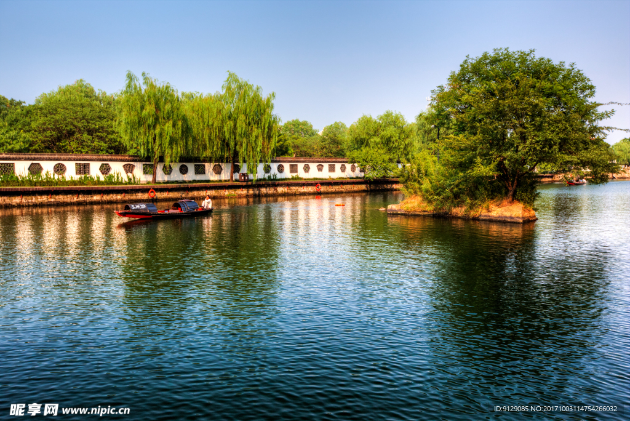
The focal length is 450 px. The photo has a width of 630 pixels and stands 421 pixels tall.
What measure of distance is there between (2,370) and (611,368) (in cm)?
1374

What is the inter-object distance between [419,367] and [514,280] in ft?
30.0

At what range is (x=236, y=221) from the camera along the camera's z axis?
116 feet

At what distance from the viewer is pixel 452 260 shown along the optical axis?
21.3 metres

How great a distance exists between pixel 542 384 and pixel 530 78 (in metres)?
28.6

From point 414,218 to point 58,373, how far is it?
31269 millimetres

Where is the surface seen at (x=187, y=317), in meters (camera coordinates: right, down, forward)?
(-3.81, 3.19, 13.48)

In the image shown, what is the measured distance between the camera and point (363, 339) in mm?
11852

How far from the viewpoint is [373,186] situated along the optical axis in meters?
78.5

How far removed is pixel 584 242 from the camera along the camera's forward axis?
25719 mm

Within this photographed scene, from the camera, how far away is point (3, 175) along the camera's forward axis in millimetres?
46312

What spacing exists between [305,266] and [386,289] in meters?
4.87

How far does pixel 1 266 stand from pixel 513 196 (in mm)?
34238

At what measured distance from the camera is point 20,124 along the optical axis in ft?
211

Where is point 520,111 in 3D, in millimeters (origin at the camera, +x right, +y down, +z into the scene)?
(14439, -6949, 31797)

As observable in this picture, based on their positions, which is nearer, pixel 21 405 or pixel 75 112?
pixel 21 405

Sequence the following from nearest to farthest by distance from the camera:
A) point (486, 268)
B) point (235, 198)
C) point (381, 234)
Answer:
1. point (486, 268)
2. point (381, 234)
3. point (235, 198)

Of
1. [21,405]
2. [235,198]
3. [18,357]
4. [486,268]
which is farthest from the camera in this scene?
[235,198]

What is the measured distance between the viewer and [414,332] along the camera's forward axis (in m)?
12.4

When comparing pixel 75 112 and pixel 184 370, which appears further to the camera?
pixel 75 112

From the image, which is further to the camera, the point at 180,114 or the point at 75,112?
the point at 75,112

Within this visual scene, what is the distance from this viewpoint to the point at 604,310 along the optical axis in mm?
14070

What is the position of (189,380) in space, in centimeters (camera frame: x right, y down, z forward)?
(-271, 365, 973)
